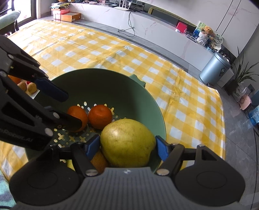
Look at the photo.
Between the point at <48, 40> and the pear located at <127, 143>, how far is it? 50.4 cm
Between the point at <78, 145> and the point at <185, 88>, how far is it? 36.4 cm
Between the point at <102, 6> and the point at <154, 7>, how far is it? 74.4 cm
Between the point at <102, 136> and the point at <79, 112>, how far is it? 8.3 cm
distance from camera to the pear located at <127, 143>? 11.0 cm
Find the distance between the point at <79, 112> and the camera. 18.6 cm
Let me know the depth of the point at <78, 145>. 8.8 cm
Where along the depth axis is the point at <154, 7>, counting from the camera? 123.7 cm
